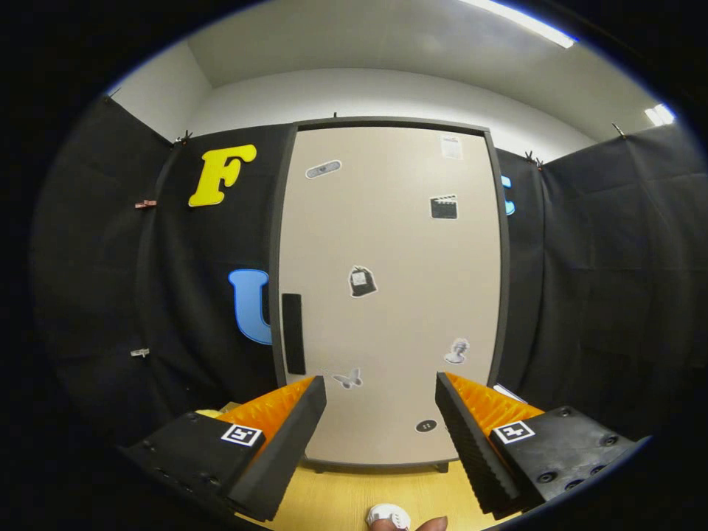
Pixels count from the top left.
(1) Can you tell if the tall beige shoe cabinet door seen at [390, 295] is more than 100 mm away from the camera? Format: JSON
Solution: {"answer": true}
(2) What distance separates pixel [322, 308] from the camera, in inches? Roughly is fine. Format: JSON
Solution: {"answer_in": 14}
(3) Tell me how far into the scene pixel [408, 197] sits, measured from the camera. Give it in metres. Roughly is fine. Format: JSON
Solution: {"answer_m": 0.37}
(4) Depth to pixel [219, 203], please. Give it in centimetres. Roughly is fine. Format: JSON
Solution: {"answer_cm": 84}
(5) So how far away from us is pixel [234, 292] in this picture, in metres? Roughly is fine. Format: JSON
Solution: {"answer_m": 0.83}
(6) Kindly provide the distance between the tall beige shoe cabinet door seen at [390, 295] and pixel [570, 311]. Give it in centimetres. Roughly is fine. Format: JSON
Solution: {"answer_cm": 95}
